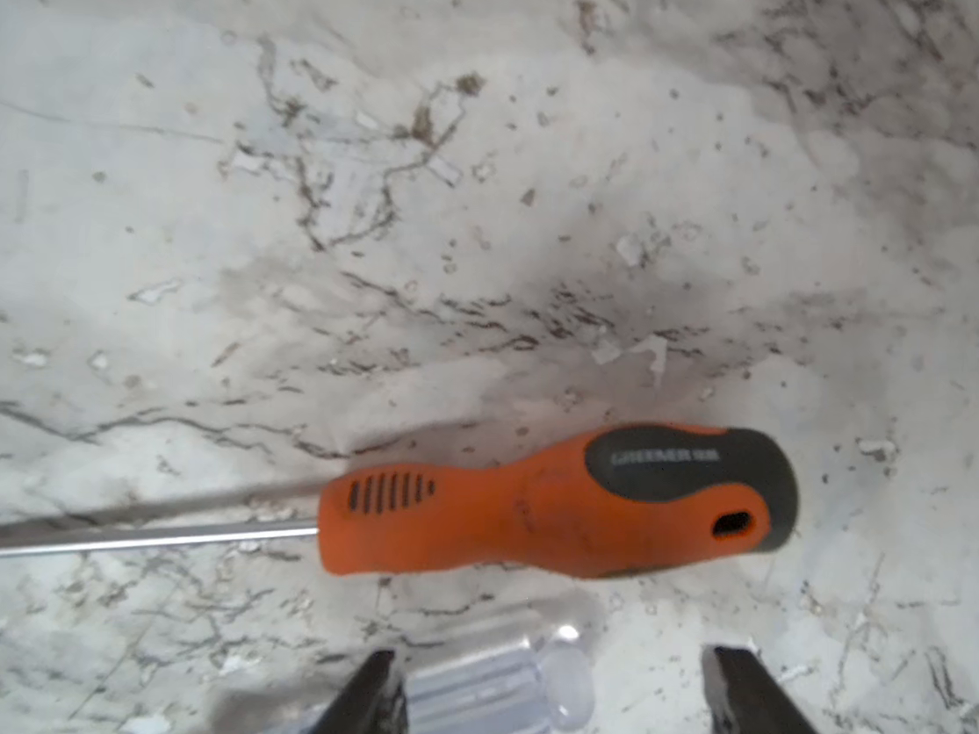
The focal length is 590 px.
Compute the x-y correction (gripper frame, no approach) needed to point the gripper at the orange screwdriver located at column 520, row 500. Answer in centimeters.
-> left by 0.4 cm / up by 2.3 cm
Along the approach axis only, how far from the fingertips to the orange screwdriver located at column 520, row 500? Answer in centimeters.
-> 1.6 cm
